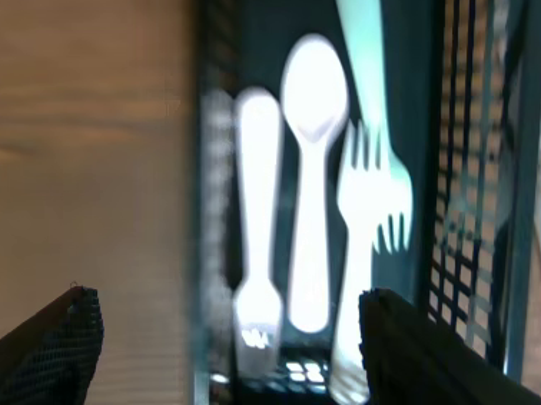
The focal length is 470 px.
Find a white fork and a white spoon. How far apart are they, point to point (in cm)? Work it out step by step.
White fork: at (364, 182), depth ≈ 26.0 cm
White spoon: at (315, 98), depth ≈ 25.8 cm
Offset in the image plane ≈ 5.5 cm
Depth offset = 26.0 - 25.8 = 0.2 cm
Straight-line distance = sqrt(offset in the image plane^2 + depth offset^2) = sqrt(5.5^2 + 0.2^2) = 5.5 cm
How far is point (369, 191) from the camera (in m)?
0.260
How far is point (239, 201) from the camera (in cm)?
26.9
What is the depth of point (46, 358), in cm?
7.6
